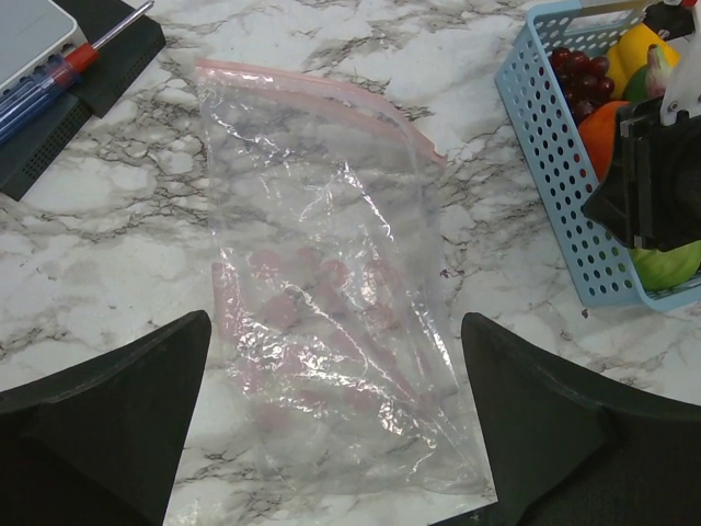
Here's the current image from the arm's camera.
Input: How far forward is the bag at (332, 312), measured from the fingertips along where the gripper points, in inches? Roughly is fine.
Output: 5 in
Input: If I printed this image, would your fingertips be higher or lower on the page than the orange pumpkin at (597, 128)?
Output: lower
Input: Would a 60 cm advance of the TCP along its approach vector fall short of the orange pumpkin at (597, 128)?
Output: no
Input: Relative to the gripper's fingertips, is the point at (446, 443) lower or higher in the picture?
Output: lower
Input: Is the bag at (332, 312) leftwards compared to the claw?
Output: yes
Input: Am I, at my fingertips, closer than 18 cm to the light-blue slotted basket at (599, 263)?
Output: no
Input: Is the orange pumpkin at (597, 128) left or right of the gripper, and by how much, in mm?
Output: right 214 mm
